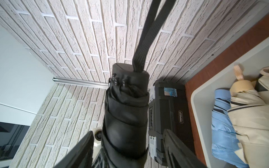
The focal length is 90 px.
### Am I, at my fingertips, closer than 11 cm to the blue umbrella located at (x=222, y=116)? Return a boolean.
false

